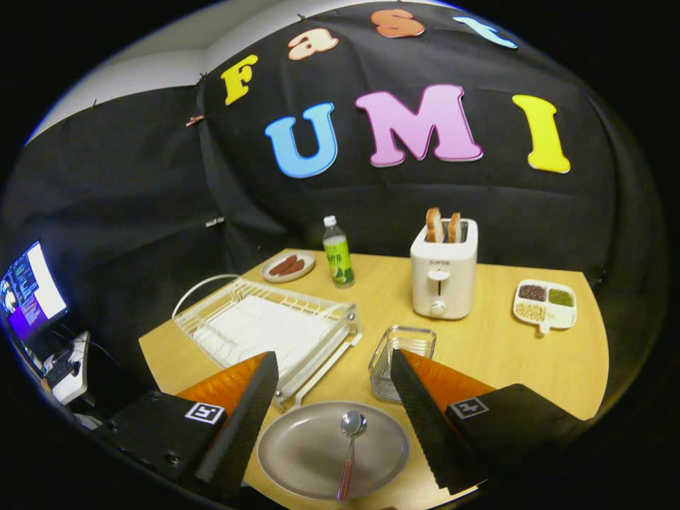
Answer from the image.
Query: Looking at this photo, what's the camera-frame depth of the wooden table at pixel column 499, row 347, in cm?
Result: About 30.3 cm from the camera.
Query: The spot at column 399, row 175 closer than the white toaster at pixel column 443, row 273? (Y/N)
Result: N
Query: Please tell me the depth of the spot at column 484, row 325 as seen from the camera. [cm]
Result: Its depth is about 36.6 cm.
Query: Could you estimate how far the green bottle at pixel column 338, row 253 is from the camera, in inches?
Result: Somewhere near 22.8 in.
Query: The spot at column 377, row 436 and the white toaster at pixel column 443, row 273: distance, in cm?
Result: My estimate is 31.1 cm.
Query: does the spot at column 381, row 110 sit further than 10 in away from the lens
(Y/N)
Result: Y
